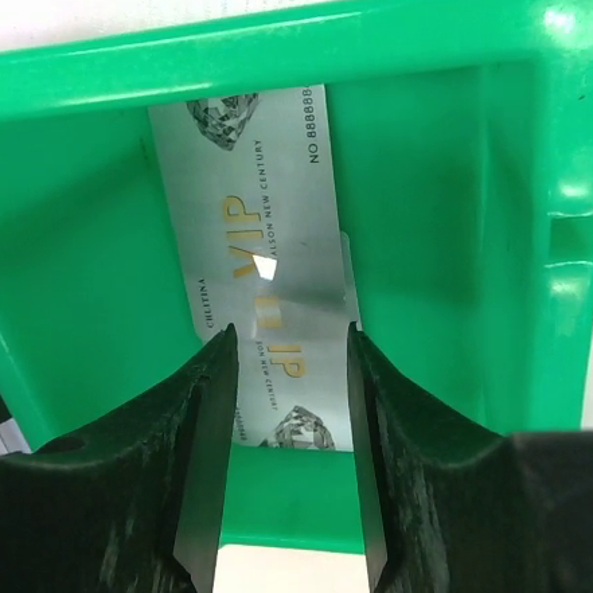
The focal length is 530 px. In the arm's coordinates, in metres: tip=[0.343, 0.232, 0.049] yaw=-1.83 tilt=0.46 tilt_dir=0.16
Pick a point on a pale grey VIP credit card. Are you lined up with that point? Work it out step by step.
Pale grey VIP credit card: pixel (245, 159)
Where the gripper would land: (313, 290)
Gap right in the picture ≈ -0.020 m
Gap up in the picture ≈ 0.044 m
Picture right, in the arm's axes = (cos(yaw), sin(yaw)) = (cos(-1.83), sin(-1.83)) = (-0.256, -0.967)
Picture up, in the arm's axes = (-sin(yaw), cos(yaw)) = (0.967, -0.256)
Move = gap right × picture right + gap up × picture up = -0.020 × (-0.256, -0.967) + 0.044 × (0.967, -0.256) = (0.048, 0.008) m
Goal = tip + move = (0.343, 0.232) + (0.048, 0.008) = (0.391, 0.240) m
Length of the move = √(0.048² + 0.008²) = 0.049 m
Lined up (within 0.02 m)? 0.049 ≥ 0.02, so no
